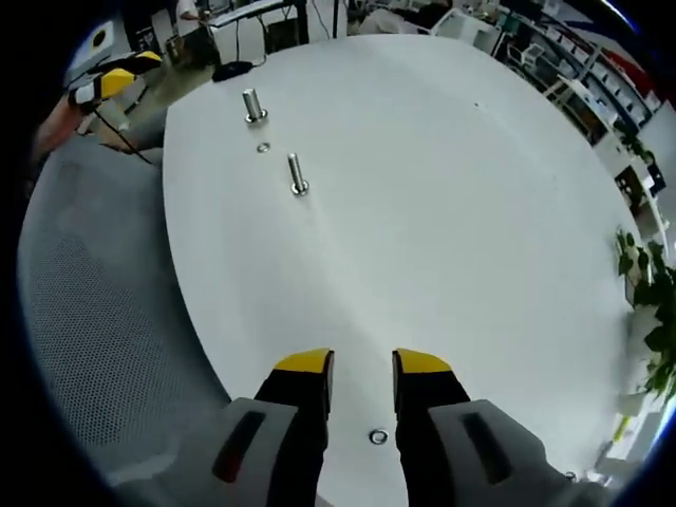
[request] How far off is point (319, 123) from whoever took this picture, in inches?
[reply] 11.4 inches.
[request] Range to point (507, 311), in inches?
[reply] The depth is 8.2 inches.
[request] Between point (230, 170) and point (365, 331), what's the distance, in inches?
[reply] 10.3 inches
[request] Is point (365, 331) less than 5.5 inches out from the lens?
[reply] No.
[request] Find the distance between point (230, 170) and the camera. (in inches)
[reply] Somewhere near 10.1 inches.
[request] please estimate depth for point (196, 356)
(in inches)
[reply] I'd say 7.0 inches.
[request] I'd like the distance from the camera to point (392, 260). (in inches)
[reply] About 8.8 inches.
